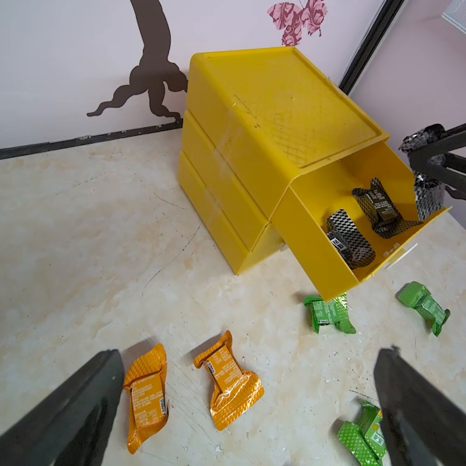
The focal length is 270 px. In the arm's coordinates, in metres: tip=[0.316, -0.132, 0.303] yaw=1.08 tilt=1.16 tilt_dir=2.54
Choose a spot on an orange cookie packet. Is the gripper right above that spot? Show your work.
Orange cookie packet: pixel (237, 392)
Going straight down, the gripper lands at: (181, 421)
Error right in the image ≈ 0.065 m
Error up in the image ≈ 0.028 m
Image right, in the arm's axes = (cos(yaw), sin(yaw)) = (cos(1.08), sin(1.08)) = (0.471, 0.882)
Image up, in the arm's axes = (-sin(yaw), cos(yaw)) = (-0.882, 0.471)
Move = error right × image right + error up × image up = 0.065 × (0.471, 0.882) + 0.028 × (-0.882, 0.471) = (0.006, 0.071) m
Target = tip + move = (0.316, -0.132) + (0.006, 0.071) = (0.322, -0.061) m
Length of the move = √(0.006² + 0.071²) = 0.071 m
Lined up (within 0.02 m)? 0.071 ≥ 0.02, so no
